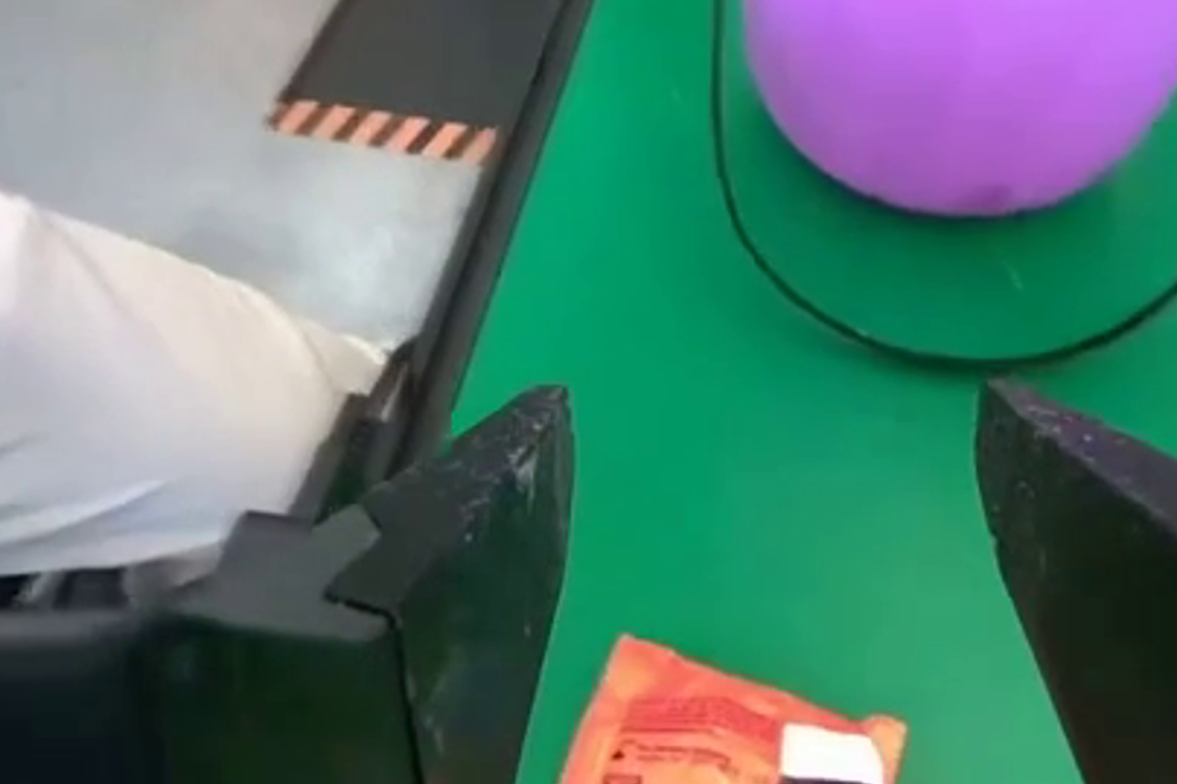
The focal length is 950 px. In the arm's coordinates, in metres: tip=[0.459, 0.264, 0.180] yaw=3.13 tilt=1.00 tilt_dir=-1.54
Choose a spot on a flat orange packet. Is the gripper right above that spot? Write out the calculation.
Flat orange packet: at (726, 735)
Spot straight below the gripper: (761, 723)
Gap right in the image ~ -0.009 m
Gap up in the image ~ -0.003 m
Image right, in the arm's axes = (cos(yaw), sin(yaw)) = (cos(3.13), sin(3.13)) = (-1.000, 0.012)
Image up, in the arm's axes = (-sin(yaw), cos(yaw)) = (-0.012, -1.000)
Move = gap right * image right + gap up * image up = -0.009 * (-1.000, 0.012) + (-0.003) * (-0.012, -1.000) = (0.009, 0.003) m
Goal = tip + move = (0.459, 0.264) + (0.009, 0.003) = (0.468, 0.267) m
Length of the move = sqrt(0.009**2 + 0.003**2) = 0.009 m
Lined up (within 0.02 m)? 0.009 < 0.02, so yes
